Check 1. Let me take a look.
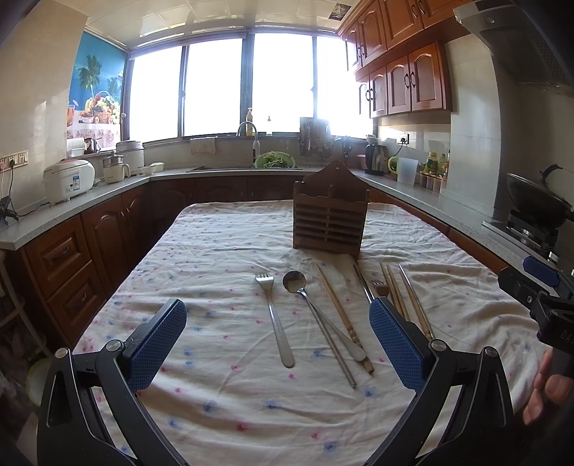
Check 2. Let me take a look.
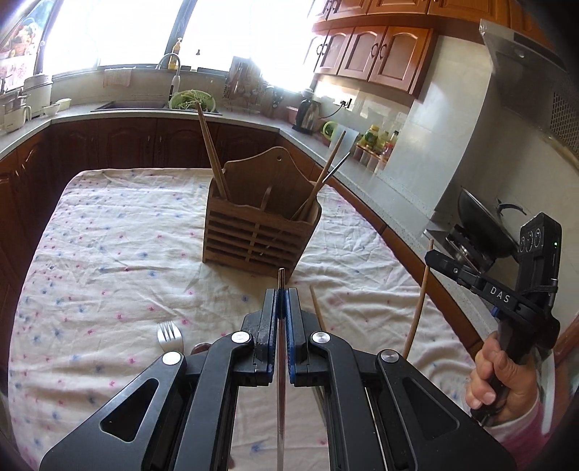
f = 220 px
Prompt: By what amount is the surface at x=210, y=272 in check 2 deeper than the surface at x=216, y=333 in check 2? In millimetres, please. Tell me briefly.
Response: By about 74 millimetres.

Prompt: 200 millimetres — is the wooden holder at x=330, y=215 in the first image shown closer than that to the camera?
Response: nope

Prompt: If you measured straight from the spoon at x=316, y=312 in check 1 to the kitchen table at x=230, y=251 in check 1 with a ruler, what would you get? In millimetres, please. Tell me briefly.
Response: roughly 231 millimetres

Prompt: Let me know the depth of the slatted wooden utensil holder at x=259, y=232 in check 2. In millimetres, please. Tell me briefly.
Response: About 301 millimetres.

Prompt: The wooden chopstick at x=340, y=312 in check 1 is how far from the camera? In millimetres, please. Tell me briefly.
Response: Maybe 282 millimetres.

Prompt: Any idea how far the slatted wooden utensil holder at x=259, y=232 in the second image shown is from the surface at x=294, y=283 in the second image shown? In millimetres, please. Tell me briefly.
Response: approx 117 millimetres

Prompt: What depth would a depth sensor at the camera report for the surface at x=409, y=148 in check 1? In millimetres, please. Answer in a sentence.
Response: It's 1472 millimetres away.

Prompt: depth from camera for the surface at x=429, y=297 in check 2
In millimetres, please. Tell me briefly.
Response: Depth: 436 millimetres.

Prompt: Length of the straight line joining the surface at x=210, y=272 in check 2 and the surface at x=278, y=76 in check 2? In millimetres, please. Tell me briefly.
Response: Estimated: 1950 millimetres.

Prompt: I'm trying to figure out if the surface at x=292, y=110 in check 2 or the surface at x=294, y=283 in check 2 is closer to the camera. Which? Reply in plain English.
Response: The surface at x=294, y=283 in check 2, by the look of it.

